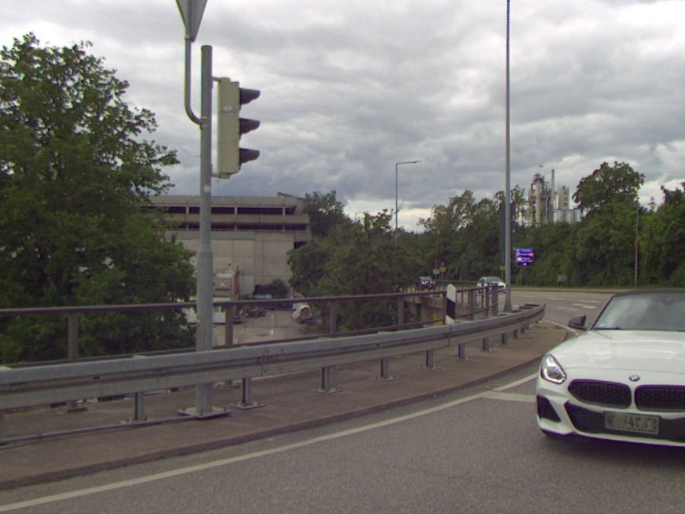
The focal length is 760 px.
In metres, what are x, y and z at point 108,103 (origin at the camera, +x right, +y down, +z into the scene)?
(-7.57, -4.76, 24.23)

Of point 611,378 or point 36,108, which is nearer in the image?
point 611,378

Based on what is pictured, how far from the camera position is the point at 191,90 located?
733 cm

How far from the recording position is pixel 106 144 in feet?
69.9

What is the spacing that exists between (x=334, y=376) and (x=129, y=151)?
15.0m

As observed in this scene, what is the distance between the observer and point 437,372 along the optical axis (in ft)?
34.3

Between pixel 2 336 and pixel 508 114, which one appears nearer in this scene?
pixel 2 336

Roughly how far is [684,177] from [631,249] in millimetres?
9305

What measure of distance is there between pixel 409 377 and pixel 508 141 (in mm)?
19215

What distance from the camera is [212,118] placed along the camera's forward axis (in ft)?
24.6

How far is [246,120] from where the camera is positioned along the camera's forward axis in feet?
25.1

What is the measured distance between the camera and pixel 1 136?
62.4ft

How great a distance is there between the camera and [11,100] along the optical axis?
2241cm

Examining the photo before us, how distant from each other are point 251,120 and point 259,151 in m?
0.31

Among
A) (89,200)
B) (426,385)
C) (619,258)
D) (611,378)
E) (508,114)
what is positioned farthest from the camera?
(619,258)

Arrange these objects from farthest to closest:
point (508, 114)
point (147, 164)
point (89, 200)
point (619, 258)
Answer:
1. point (619, 258)
2. point (508, 114)
3. point (147, 164)
4. point (89, 200)

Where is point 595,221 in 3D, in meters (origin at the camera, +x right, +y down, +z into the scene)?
(26.21, -3.57, 80.03)

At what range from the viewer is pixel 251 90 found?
7.62 meters

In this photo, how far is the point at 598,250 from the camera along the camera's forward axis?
79.8 meters

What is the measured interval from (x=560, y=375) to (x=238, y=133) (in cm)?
376

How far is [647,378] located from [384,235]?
42283 mm

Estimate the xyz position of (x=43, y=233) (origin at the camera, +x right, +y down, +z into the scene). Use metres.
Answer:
(-7.69, -0.58, 19.18)

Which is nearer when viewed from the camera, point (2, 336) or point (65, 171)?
point (2, 336)
